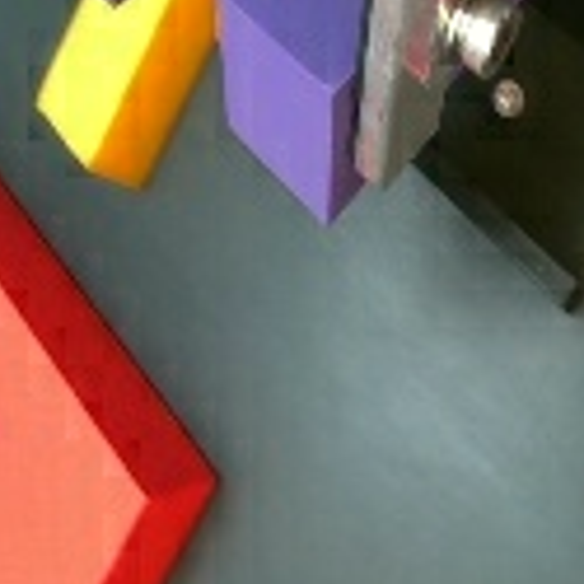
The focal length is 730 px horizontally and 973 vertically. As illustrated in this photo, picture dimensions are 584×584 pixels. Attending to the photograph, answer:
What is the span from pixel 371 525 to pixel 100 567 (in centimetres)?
9.6

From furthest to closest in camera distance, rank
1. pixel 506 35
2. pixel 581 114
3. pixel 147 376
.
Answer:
pixel 147 376, pixel 581 114, pixel 506 35

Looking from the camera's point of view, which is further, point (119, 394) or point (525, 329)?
point (119, 394)

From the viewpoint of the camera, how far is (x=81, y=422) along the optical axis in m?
0.258

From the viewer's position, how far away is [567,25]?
24.3 centimetres

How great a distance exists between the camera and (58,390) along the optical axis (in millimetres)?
262

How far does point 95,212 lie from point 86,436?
9.7 centimetres

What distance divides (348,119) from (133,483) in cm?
14.3

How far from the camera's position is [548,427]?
0.815 ft

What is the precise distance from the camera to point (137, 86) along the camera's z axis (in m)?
0.283

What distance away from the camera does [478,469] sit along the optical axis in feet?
0.842

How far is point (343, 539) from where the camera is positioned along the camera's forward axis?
274 mm

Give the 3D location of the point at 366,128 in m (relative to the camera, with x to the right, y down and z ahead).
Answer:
(0.014, -0.024, 0.141)

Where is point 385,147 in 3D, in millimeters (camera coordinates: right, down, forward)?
(18, -21, 140)

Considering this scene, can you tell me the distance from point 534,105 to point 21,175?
23.4cm

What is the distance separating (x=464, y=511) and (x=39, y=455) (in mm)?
151

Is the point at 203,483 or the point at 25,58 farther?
the point at 25,58

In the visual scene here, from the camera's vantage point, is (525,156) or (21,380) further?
(21,380)

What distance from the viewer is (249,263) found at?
0.968 feet

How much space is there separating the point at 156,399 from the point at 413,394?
4.13 inches

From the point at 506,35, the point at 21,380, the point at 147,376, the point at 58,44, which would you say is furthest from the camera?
the point at 58,44

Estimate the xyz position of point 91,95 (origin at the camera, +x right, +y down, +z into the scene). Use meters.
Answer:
(-0.080, -0.059, 0.285)

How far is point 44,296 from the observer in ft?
0.965
